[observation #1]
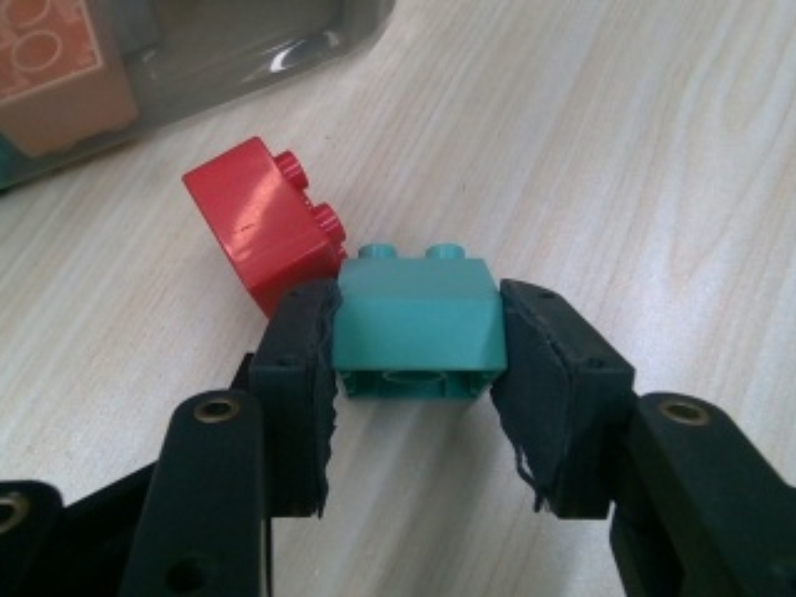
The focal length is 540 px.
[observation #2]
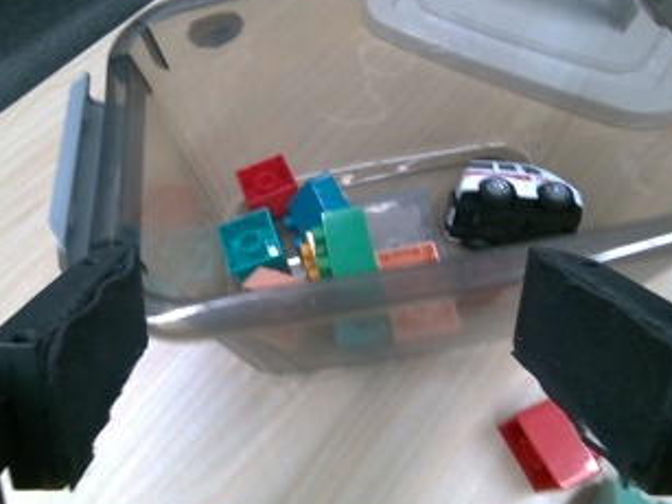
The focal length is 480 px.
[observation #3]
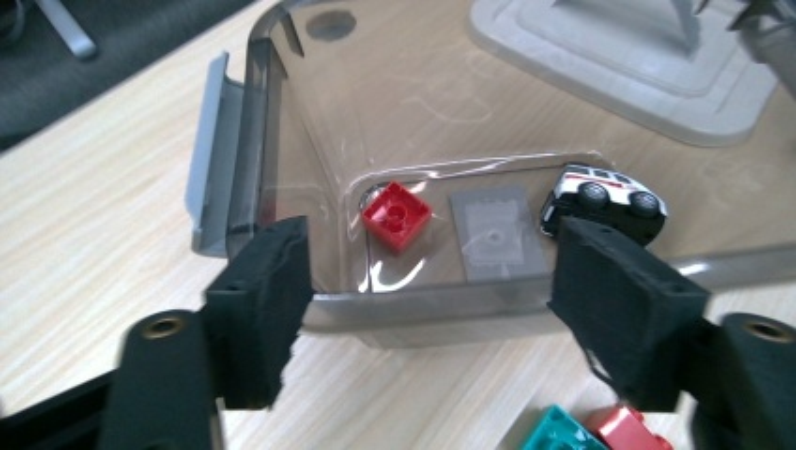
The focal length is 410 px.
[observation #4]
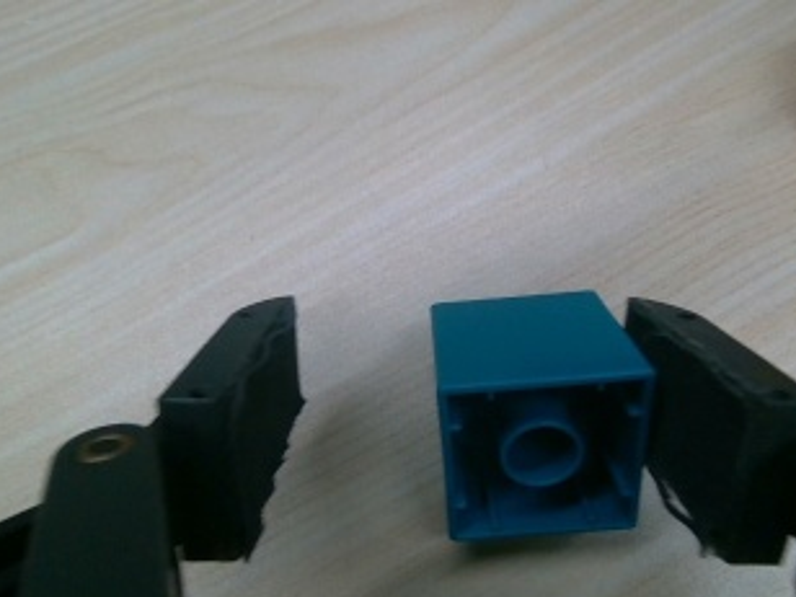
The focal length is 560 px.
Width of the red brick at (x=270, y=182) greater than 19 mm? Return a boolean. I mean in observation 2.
True
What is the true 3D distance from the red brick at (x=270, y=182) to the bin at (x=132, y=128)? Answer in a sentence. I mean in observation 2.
The segment joining the red brick at (x=270, y=182) and the bin at (x=132, y=128) has a length of 115 mm.
